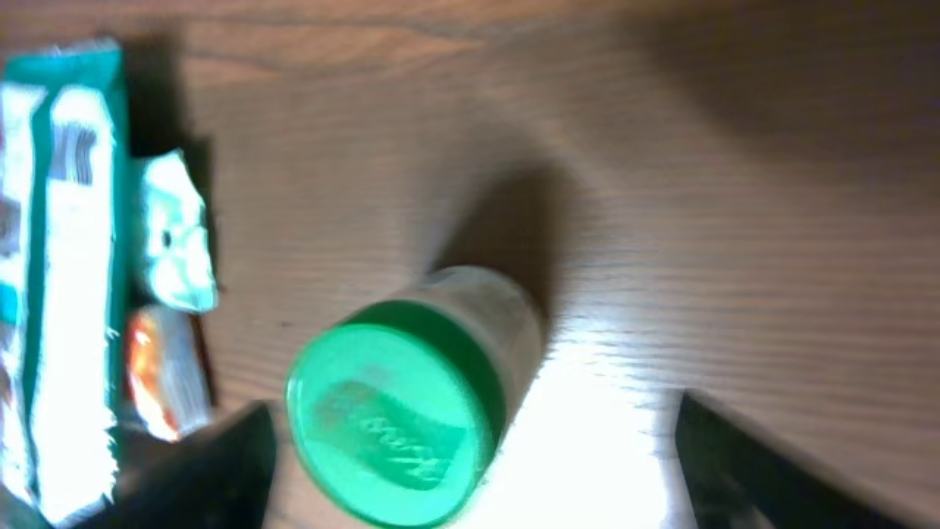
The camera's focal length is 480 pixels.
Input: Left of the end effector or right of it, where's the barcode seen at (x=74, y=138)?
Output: Going by the photo, left.
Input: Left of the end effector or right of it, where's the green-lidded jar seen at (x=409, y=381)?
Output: Going by the photo, left.
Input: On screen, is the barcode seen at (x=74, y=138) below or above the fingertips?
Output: The barcode seen at (x=74, y=138) appears above the fingertips in the image.
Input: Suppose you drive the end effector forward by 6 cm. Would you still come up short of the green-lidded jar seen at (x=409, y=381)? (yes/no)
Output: no
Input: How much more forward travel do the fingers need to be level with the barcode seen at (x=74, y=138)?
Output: 15.4 cm more.
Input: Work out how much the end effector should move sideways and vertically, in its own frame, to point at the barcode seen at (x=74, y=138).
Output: The gripper should go 18.6 cm to the left and 3.2 cm up.
